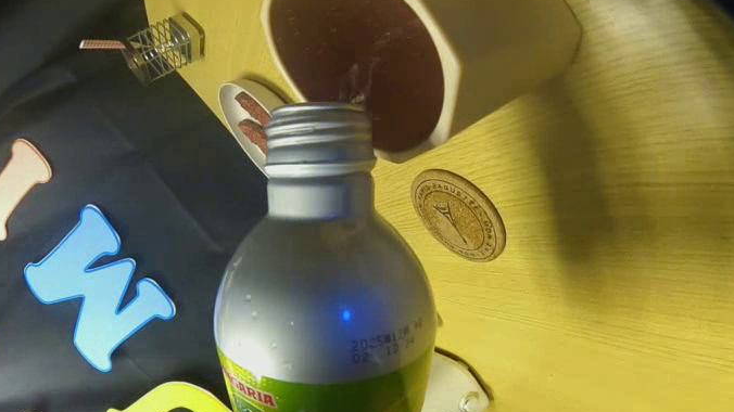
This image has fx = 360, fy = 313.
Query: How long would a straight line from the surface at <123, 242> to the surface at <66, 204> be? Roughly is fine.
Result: 19 cm
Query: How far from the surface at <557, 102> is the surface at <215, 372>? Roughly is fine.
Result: 81 cm
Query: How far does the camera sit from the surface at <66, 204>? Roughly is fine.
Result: 60 cm
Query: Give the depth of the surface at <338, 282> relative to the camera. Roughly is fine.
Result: 8 cm
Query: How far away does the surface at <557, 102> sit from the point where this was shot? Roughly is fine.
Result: 19 cm
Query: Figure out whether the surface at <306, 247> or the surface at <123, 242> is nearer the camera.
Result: the surface at <306, 247>
